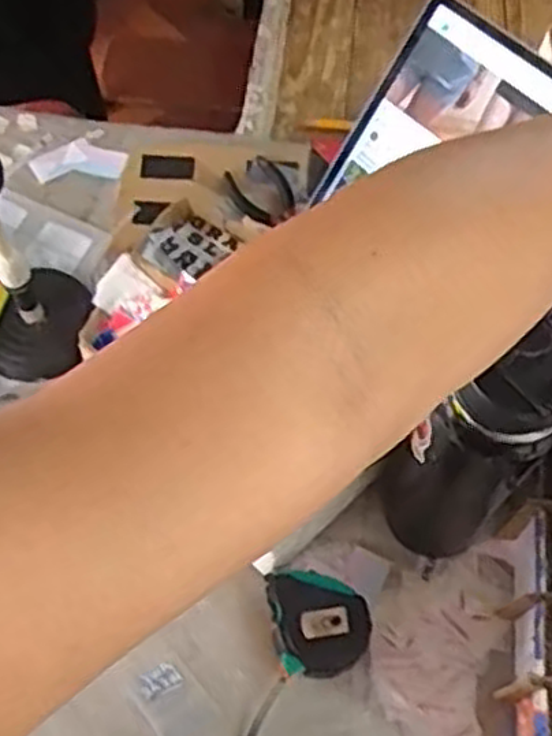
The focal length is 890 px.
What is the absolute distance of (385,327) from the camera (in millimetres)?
287

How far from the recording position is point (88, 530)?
8.85 inches

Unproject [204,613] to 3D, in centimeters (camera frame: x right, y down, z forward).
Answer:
(-5.5, 18.7, 67.3)

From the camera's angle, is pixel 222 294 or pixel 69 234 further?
pixel 69 234

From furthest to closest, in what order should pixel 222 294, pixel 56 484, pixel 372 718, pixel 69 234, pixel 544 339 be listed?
pixel 69 234 → pixel 372 718 → pixel 544 339 → pixel 222 294 → pixel 56 484

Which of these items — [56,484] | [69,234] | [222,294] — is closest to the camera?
[56,484]

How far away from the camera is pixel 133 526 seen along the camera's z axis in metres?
0.232

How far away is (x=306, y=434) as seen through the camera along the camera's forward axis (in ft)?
0.871

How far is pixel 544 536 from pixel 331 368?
1.437 ft

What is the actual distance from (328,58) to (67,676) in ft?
2.956

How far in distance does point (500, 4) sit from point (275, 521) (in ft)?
3.249

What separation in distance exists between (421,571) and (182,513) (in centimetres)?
49.8

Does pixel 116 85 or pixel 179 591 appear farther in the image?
pixel 116 85

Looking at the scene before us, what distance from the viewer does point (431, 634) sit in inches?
26.53

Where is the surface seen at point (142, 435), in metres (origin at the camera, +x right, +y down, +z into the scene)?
(-0.036, 0.019, 0.241)

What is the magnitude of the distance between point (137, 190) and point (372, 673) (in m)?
0.496

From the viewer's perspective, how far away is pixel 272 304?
0.897ft

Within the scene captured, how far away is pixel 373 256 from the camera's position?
0.287 m

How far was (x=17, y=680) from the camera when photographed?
8.44 inches

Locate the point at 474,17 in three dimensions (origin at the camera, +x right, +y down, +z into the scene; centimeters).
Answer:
(13.1, -23.1, 59.1)

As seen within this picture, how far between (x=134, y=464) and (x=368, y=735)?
0.481 m

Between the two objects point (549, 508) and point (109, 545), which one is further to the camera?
point (549, 508)

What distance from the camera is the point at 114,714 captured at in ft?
2.117
